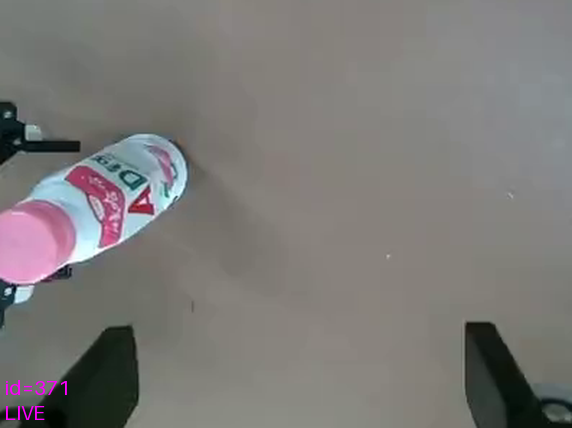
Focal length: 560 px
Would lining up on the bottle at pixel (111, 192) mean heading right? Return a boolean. False
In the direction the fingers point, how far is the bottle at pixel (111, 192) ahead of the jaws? 17.3 centimeters
